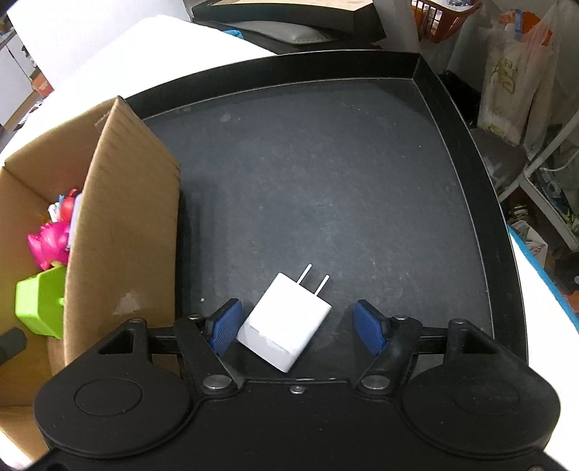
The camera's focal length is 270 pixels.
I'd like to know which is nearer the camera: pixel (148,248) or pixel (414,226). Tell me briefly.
The nearer one is pixel (148,248).
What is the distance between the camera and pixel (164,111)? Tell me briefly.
Pixel (164,111) sits about 232 mm away.
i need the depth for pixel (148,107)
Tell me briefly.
About 223 mm from the camera.
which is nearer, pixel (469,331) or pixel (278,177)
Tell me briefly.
Pixel (469,331) is closer to the camera.
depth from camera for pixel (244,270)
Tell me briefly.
Approximately 178 mm.
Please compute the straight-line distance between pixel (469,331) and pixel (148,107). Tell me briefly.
Just about 309 mm.
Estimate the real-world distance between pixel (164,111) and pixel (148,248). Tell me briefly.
approx 181 mm
